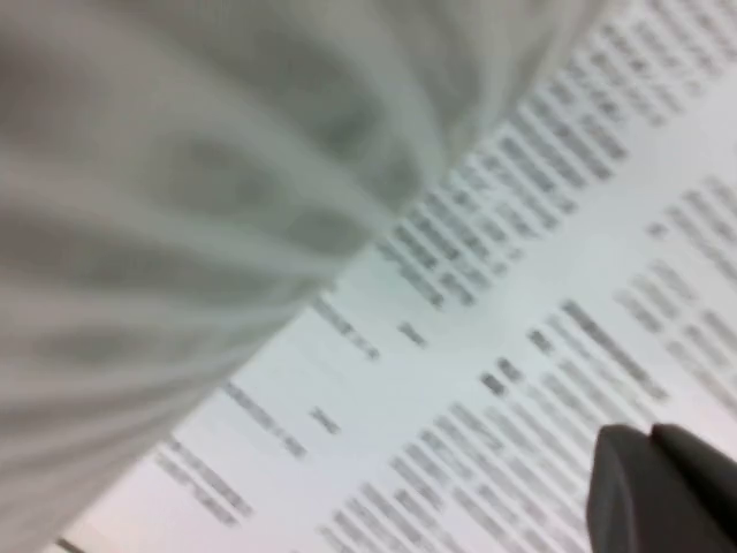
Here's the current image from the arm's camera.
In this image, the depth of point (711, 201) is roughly 146mm.
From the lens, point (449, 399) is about 157mm away.
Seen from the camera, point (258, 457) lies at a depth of 163mm.
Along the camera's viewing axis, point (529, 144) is 148mm out.
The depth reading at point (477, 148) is 150mm.
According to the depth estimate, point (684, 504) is 89mm from the camera.
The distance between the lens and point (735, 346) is 150mm.
